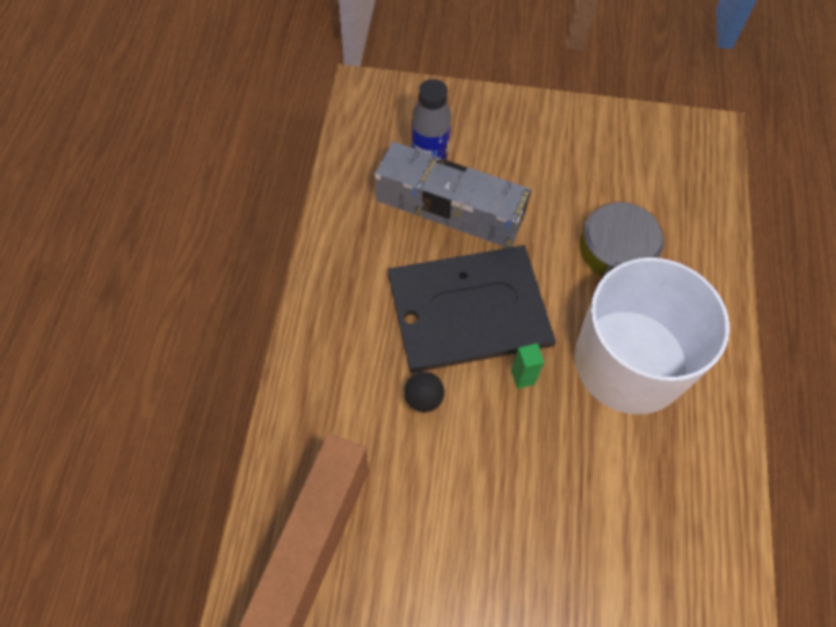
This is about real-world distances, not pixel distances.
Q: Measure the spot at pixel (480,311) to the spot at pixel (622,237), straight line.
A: 170 mm.
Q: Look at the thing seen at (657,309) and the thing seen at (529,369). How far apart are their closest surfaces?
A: 43 mm.
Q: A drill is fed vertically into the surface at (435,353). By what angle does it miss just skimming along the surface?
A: 90 degrees.
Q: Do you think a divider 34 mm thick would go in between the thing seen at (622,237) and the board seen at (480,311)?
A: Yes.
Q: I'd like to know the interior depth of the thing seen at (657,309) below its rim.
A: 98 mm.
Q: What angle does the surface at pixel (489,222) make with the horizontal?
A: 89 degrees.
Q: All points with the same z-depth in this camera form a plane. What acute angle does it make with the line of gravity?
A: 63 degrees.
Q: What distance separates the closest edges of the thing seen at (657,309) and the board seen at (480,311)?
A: 21 mm.
